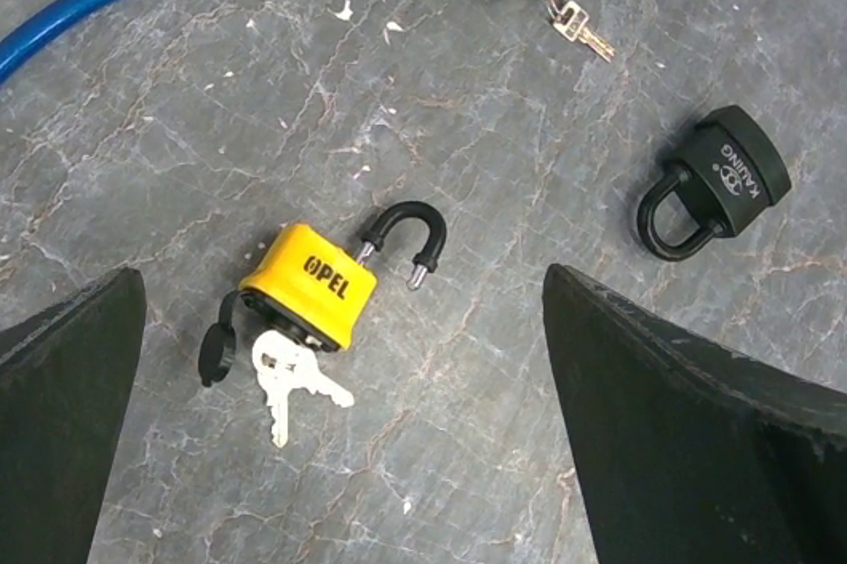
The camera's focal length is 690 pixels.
1. Which of the image's two halves, right or left, should you print if you want the black padlock in the print?
Right
2. If the wrist camera rolled 180 degrees about its lens axis, on which side of the black shackle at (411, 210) would the black padlock appear, left or right?
Left
